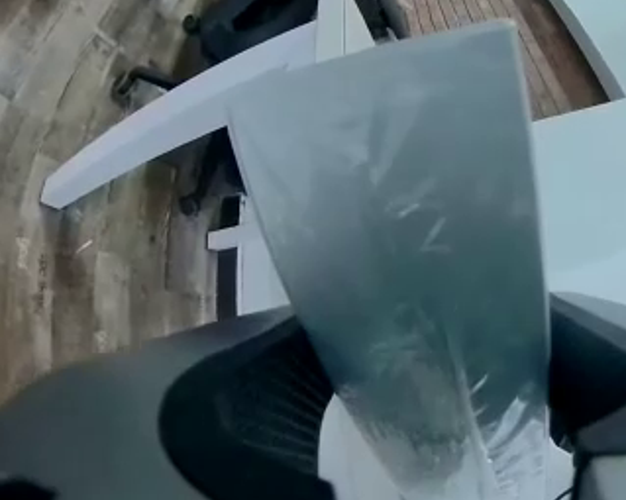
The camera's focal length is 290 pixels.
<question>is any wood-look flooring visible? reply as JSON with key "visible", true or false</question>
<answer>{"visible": true}</answer>
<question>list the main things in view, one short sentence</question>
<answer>There's a shiny translucent plastic-looking item, dark gripper parts, white furniture pieces, a black wheeled base and a wood-look floor.</answer>
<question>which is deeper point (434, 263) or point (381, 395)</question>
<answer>point (381, 395)</answer>
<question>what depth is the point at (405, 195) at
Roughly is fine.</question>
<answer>about 5cm</answer>
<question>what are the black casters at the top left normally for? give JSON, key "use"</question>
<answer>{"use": "letting a chair roll across the floor"}</answer>
